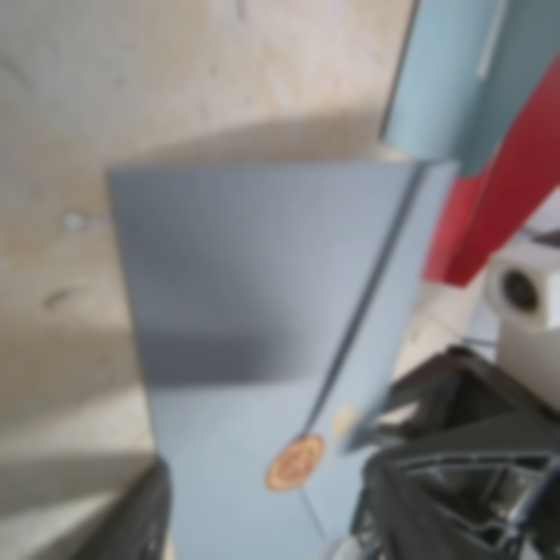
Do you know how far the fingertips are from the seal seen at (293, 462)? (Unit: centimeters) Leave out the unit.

4.3

